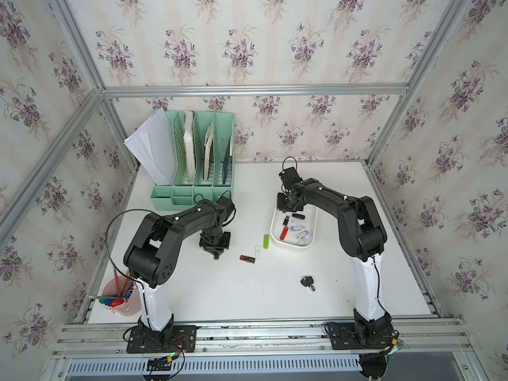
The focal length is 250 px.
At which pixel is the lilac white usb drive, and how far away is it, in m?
(305, 233), 0.971 m
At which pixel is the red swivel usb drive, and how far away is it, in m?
(250, 259), 0.905 m
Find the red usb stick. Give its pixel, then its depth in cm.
(282, 236), 96.0 cm
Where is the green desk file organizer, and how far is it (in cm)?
(203, 150), 101.6 cm
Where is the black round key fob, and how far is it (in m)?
(307, 281), 0.830 m
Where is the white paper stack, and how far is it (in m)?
(154, 143), 0.962 m
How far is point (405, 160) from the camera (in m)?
1.037
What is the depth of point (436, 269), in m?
0.878
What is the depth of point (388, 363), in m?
0.708
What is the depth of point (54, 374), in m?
0.699
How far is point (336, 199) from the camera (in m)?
0.646
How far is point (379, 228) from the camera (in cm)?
59.3
